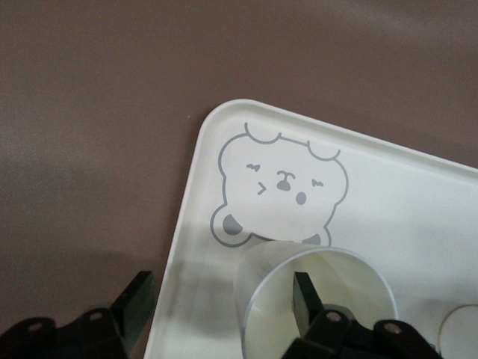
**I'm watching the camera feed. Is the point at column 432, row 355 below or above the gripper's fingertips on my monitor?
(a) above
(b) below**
b

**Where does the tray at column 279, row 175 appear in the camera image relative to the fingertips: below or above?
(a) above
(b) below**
a

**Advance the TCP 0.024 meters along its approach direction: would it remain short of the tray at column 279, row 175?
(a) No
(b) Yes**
b

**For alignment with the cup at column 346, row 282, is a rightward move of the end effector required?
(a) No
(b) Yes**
b

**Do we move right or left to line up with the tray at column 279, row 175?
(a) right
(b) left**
a

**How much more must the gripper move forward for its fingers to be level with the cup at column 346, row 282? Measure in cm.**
1.2 centimeters.

